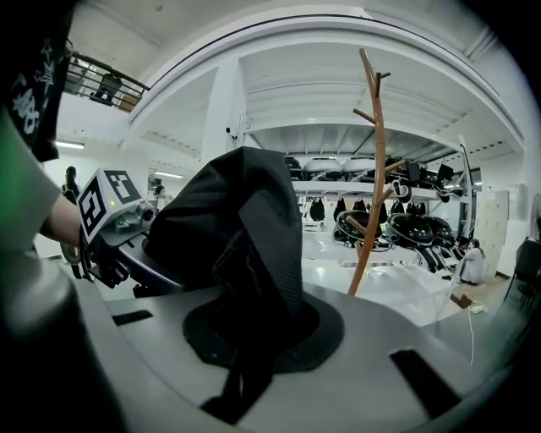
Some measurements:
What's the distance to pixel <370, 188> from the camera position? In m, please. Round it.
0.64 meters
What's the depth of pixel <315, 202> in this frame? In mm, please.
1301 millimeters
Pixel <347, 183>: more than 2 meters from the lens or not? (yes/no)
no
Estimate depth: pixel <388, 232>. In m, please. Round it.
0.85 meters
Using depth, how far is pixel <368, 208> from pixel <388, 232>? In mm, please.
399 millimeters
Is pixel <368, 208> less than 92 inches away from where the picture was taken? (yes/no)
yes
